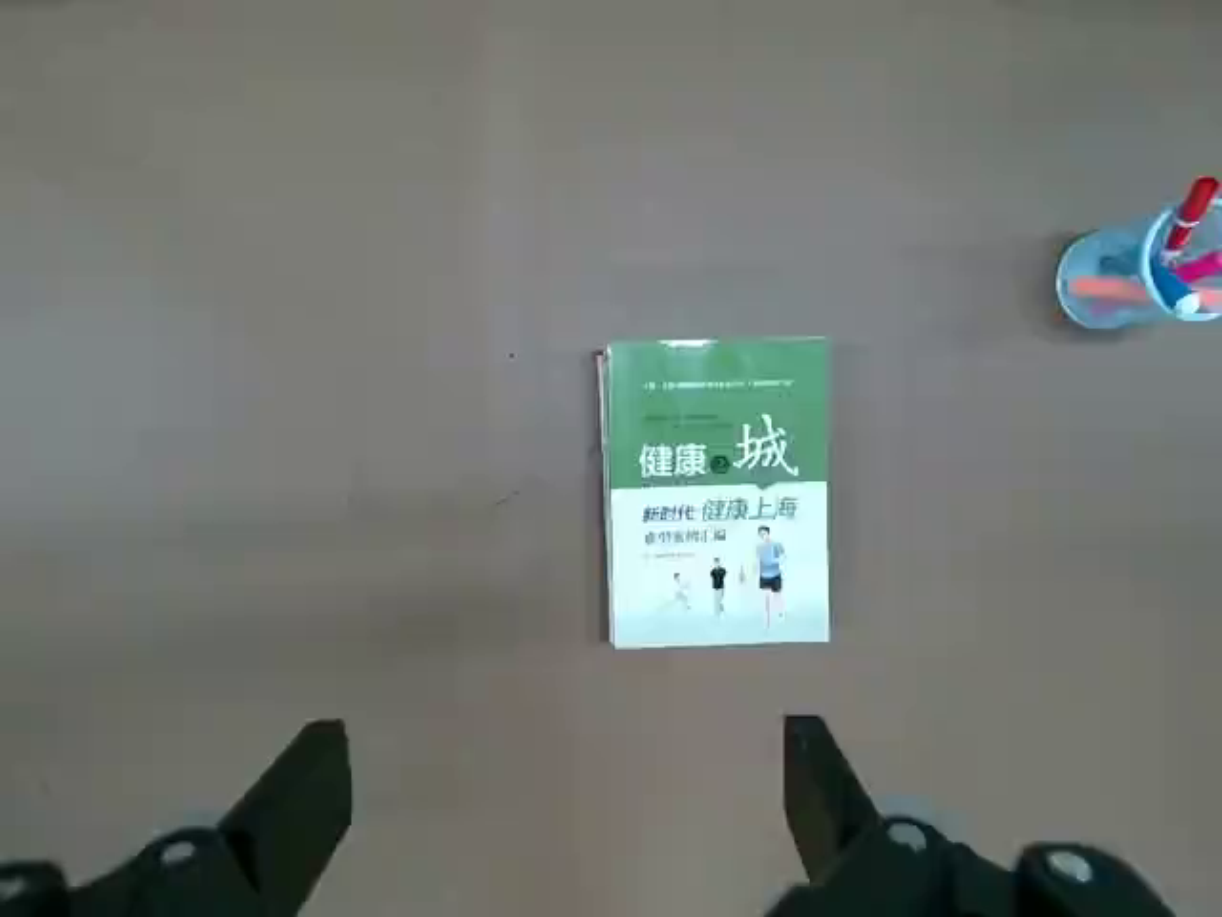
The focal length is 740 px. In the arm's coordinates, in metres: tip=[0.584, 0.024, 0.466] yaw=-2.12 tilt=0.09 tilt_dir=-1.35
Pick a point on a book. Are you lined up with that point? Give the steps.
Book: at (715, 425)
Going straight down, the gripper lands at: (568, 499)
Error right in the picture ≈ 0.113 m
Error up in the picture ≈ 0.061 m
Picture right, in the arm's axes = (cos(yaw), sin(yaw)) = (cos(-2.12), sin(-2.12)) = (-0.522, -0.853)
Picture up, in the arm's axes = (-sin(yaw), cos(yaw)) = (0.853, -0.522)
Move = error right × picture right + error up × picture up = 0.113 × (-0.522, -0.853) + 0.061 × (0.853, -0.522) = (-0.007, -0.128) m
Target = tip + move = (0.584, 0.024) + (-0.007, -0.128) = (0.577, -0.104) m
Distance to move = √((-0.007)² + (-0.128)²) = 0.128 m
Lined up (within 0.02 m)? 0.128 ≥ 0.02, so no
